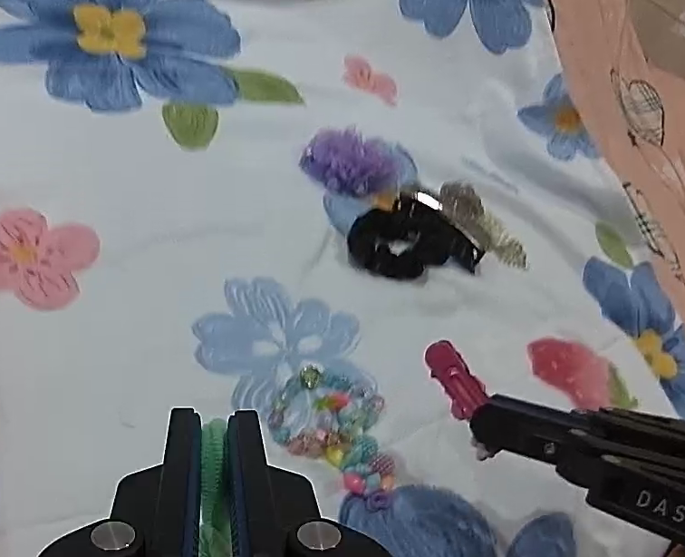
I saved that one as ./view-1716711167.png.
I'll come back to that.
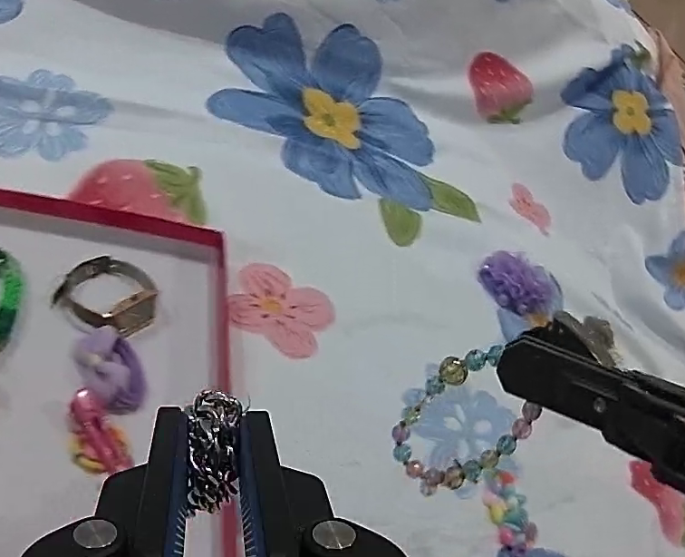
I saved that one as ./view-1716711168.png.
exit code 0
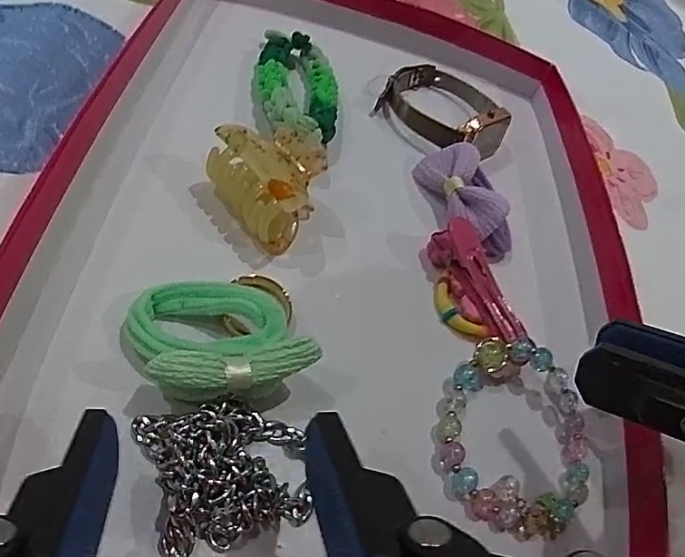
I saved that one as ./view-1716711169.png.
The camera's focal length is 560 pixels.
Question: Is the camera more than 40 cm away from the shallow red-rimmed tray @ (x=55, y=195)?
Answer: No

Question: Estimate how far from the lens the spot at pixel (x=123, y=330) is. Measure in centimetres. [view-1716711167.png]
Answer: 28.6 cm

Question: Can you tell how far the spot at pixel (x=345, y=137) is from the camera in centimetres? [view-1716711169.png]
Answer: 23.7 cm

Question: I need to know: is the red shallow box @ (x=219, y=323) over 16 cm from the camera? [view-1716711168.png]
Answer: Yes

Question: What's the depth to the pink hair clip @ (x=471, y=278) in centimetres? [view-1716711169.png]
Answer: 20.0 cm

